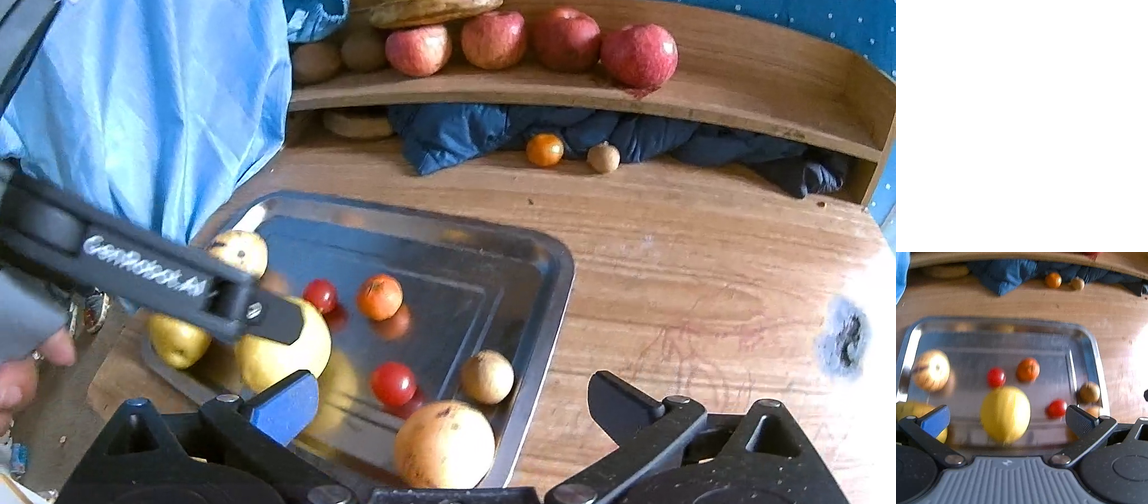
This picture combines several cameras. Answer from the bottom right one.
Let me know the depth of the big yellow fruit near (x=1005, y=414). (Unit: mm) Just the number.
181
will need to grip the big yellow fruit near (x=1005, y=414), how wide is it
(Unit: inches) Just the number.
2.2
